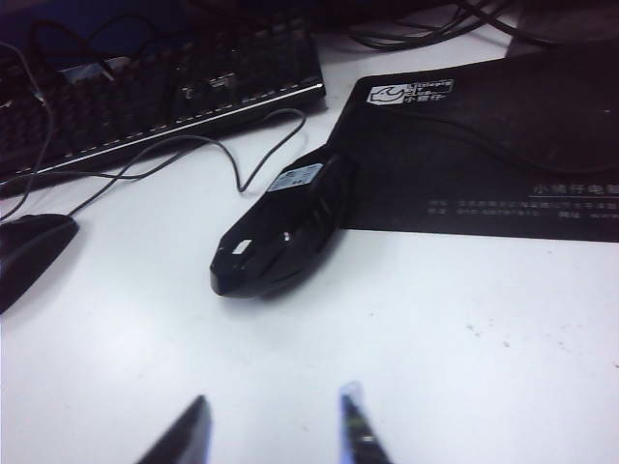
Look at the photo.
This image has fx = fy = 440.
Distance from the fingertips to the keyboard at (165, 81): 422 mm.
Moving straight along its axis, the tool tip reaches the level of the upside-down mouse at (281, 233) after 134 mm.
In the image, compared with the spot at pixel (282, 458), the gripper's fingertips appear higher.
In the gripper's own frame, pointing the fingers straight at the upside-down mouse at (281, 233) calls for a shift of 11 mm to the left and 40 mm down.
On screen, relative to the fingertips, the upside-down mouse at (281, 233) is higher.
